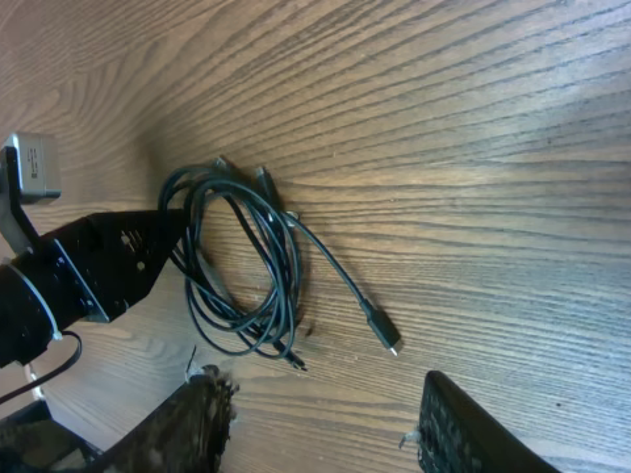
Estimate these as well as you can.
Give me the depth of the black plug located at <380, 322>. Round it.
Answer:
28 centimetres
Relative to the TCP, is the black plug located at <380, 322> off to the right?
Answer:
yep
